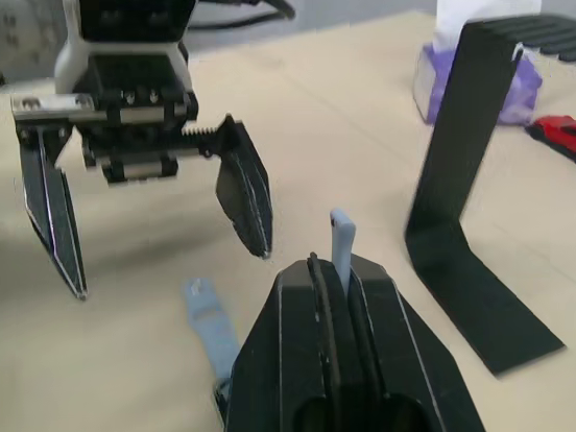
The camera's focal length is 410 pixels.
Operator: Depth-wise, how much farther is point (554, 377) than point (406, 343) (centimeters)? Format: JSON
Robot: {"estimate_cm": 17.4}
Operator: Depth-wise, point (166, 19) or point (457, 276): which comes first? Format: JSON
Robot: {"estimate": "point (166, 19)"}
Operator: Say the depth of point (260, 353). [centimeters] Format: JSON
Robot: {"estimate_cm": 6.4}
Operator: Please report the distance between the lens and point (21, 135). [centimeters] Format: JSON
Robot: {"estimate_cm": 16.7}
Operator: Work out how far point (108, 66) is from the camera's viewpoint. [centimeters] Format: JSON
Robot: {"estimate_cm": 17.4}
